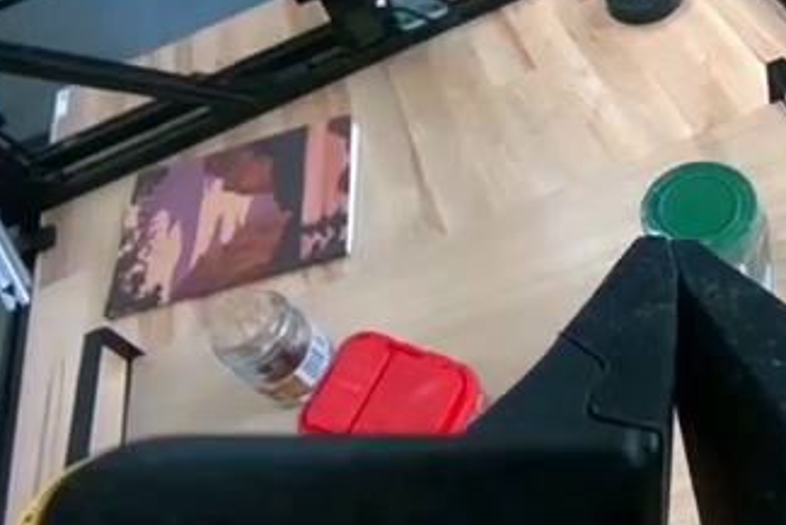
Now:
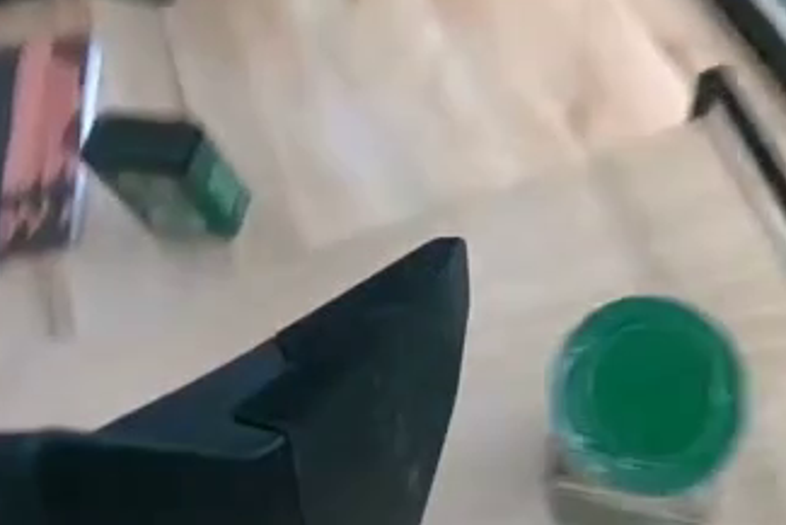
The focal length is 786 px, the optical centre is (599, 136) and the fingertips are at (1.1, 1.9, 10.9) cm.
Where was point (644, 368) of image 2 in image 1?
[698, 194]
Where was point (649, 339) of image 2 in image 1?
[701, 182]
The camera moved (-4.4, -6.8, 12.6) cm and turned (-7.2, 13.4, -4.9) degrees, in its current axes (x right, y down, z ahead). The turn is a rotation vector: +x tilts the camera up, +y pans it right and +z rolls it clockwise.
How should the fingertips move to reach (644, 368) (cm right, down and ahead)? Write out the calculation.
Match in image 1: (698, 194)
Lens distortion: small
Corrected for the turn = (698, 194) rotated by (7.2, -13.4, 4.9) degrees = (512, 95)
Disparity in y = 95 − 368 = -273 px
Pixels from centre = 95 − 136 = -41 px
Depth = (focal length × move down − pixels from centre × move ahead) / disparity = (786 × (-6.8) − (-41) × 12.6) / (-273) = (-5344.8 − (-516.6)) / (-273) = -4828.2 / (-273) = 17.7 cm
Right of the camera = (x − centre x) × depth / focal length = (644 − 599) × 17.7 / 786 = 1.0 cm
Down from the camera = (y − centre y) × depth / focal length = (368 − 136) × 17.7 / 786 = 5.2 cm
Offset = (right, down, depth) − fingertips = (1.0, 5.2, 17.7) − (1.1, 1.9, 10.9) = (-0.1, 3.3, 6.8) cm
Is that point where the fingertips would close? no
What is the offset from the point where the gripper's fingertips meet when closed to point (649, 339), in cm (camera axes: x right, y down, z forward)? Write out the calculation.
Match in image 1: (701, 182)
Lens distortion: small
Corrected for the turn = (701, 182) rotated by (7.2, -13.4, 4.9) degrees = (516, 83)
Disparity in y = 83 − 339 = -256 px
Pixels from centre = 83 − 136 = -53 px
Depth = (focal length × move down − pixels from centre × move ahead) / disparity = (786 × (-6.8) − (-53) × 12.6) / (-256) = (-5344.8 − (-667.8)) / (-256) = -4677 / (-256) = 18.3 cm
Right of the camera = (x − centre x) × depth / focal length = (649 − 599) × 18.3 / 786 = 1.2 cm
Down from the camera = (y − centre y) × depth / focal length = (339 − 136) × 18.3 / 786 = 4.7 cm
Offset = (right, down, depth) − fingertips = (1.2, 4.7, 18.3) − (1.1, 1.9, 10.9) = (0.1, 2.8, 7.4) cm
Is that point where the fingertips would close? no
